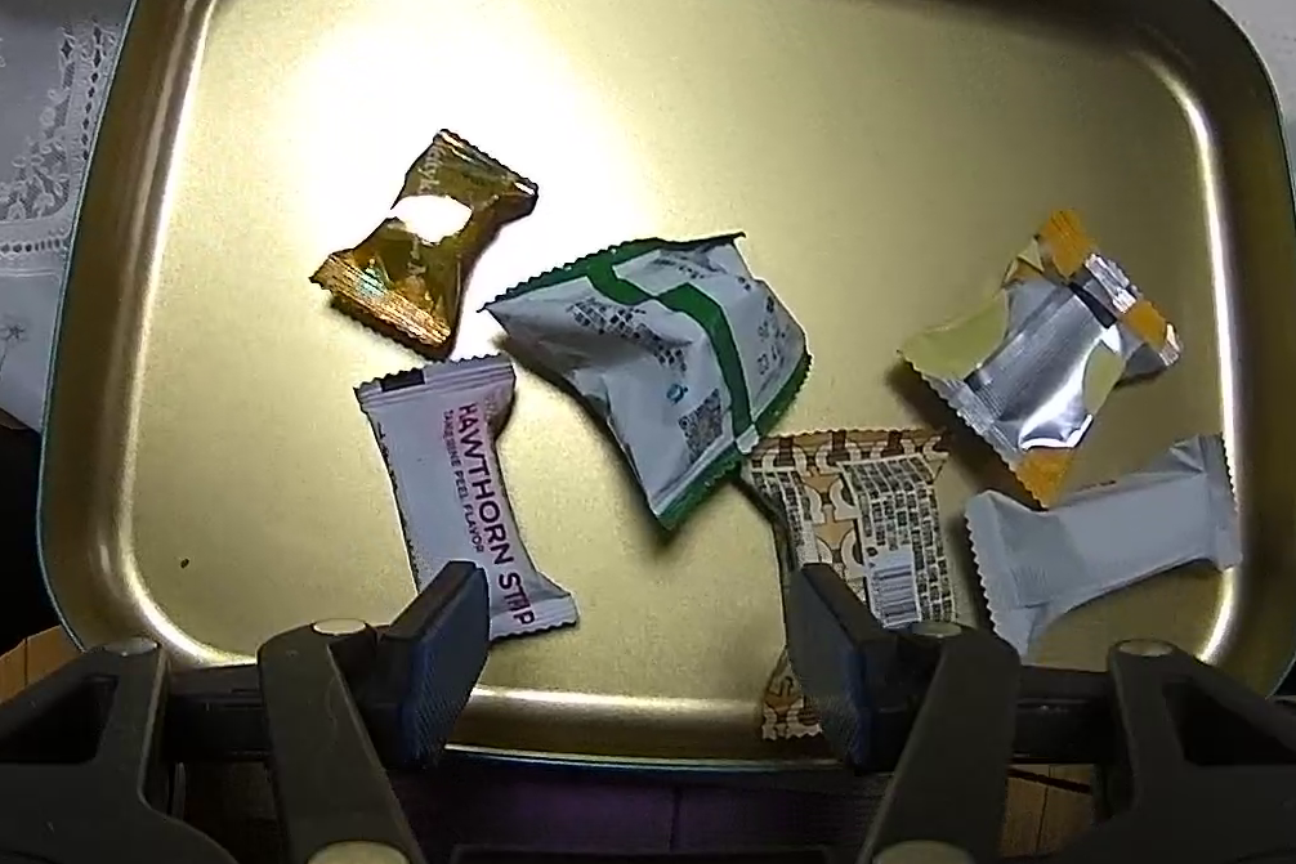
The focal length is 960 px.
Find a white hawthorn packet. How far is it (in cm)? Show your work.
Pixel: (432, 419)
Edges: (430, 364), (502, 637)
Size in the image = √((502 − 430)² + (637 − 364)²) = 282 px
Actual size ≈ 6.3 cm
Depth = focal length × actual size / size in the image = 960 × 6.3 / 282 = 21.4 cm
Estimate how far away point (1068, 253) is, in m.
0.244
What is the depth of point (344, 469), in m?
0.217
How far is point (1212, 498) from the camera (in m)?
0.216
